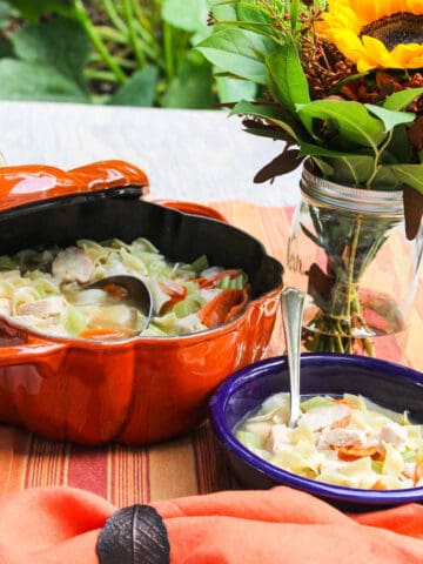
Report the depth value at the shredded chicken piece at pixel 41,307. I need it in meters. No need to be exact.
The camera is 1.09 m from the shredded chicken piece at pixel 41,307.
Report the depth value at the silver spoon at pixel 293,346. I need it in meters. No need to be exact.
The camera is 1.06 m from the silver spoon at pixel 293,346.
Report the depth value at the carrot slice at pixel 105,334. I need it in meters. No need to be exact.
The camera is 1.07 m from the carrot slice at pixel 105,334.
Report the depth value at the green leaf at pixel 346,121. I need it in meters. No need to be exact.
The camera is 1.01 m from the green leaf at pixel 346,121.
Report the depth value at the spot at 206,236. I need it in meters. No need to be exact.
The camera is 1.21 m from the spot at 206,236.
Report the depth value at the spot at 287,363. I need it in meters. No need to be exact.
The camera is 1.07 m from the spot at 287,363.
